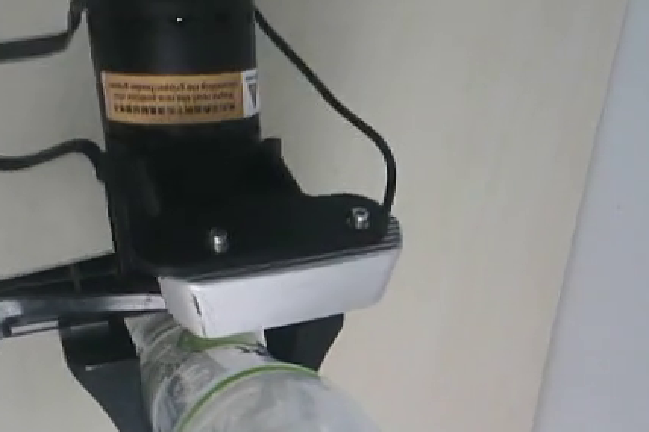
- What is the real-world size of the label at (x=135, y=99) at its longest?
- about 51 millimeters
